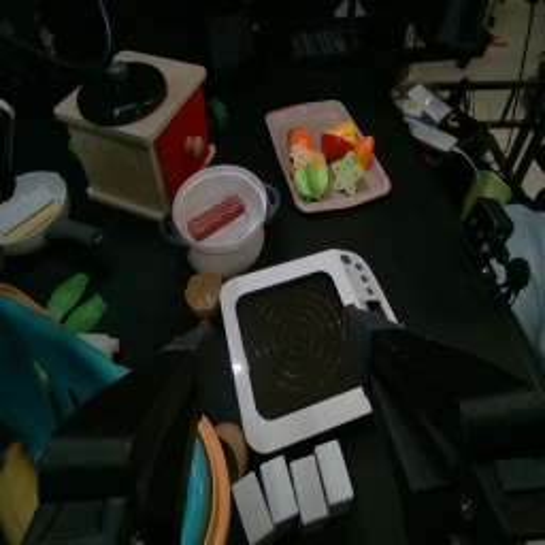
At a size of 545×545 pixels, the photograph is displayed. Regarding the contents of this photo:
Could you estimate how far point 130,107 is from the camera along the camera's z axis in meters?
0.392

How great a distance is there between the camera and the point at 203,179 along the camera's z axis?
1.410ft

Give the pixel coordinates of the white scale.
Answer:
(296, 341)
